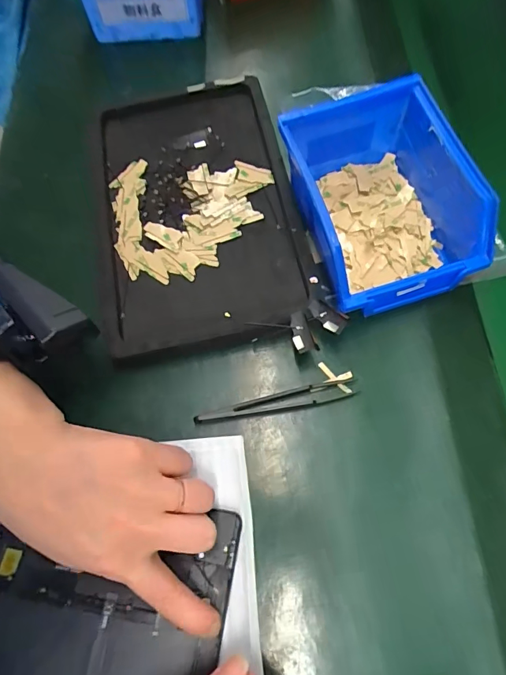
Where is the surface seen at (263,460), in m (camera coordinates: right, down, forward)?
(0.007, 0.081, 0.282)

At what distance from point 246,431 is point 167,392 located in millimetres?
66

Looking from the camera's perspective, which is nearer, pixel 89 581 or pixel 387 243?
pixel 89 581

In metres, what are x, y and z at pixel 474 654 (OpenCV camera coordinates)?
(0.124, 0.177, 0.240)

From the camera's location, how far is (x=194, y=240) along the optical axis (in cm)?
33.9

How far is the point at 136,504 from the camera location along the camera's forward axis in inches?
8.88

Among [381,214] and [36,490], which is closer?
[36,490]

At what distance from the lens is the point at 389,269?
1.034 ft

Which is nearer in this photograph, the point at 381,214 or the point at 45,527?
the point at 45,527

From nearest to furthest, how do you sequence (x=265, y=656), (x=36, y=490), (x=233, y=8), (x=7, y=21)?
(x=36, y=490), (x=265, y=656), (x=233, y=8), (x=7, y=21)

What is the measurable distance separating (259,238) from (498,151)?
2.027ft

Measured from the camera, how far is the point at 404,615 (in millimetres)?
250

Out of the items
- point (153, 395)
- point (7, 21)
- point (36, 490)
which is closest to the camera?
point (36, 490)

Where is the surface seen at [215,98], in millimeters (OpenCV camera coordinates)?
(-37, -233, 418)

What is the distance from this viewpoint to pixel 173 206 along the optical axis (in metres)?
0.358

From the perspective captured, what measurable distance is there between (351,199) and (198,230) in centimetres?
12.4

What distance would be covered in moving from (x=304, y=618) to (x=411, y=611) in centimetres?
6.3

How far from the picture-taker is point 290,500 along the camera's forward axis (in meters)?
0.273

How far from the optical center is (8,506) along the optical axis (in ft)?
0.717

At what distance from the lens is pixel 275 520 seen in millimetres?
269

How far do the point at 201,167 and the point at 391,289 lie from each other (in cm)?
19.9

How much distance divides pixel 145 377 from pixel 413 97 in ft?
0.901

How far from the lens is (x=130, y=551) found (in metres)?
0.223
